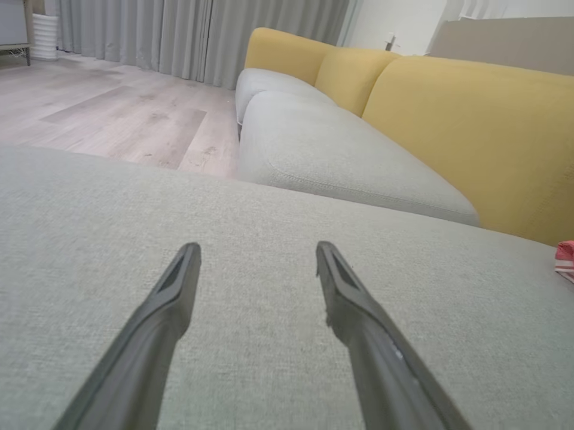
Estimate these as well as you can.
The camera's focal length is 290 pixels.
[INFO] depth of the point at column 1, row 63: 198.2cm
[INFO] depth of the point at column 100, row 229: 23.7cm
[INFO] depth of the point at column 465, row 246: 40.8cm
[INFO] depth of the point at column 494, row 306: 29.6cm
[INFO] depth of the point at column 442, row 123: 101.9cm
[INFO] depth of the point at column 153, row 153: 130.7cm
